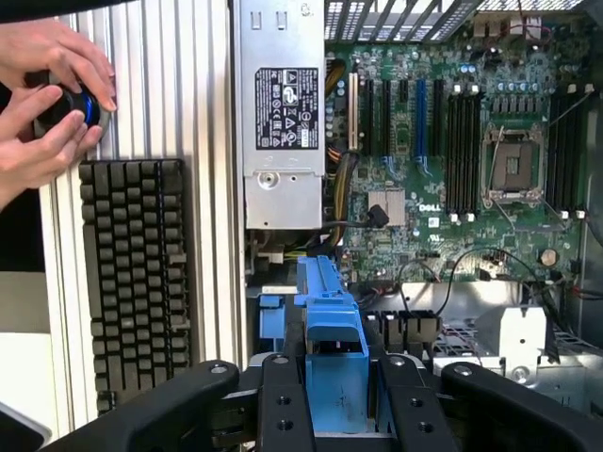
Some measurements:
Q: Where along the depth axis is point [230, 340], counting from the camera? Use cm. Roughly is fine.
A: 48 centimetres.
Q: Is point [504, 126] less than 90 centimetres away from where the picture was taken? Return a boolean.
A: True
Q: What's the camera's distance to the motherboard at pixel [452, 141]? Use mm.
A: 446 millimetres.
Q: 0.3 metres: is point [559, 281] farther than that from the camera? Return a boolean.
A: True
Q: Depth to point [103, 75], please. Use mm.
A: 445 millimetres.
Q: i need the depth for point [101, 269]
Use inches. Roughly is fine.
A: 18 inches.
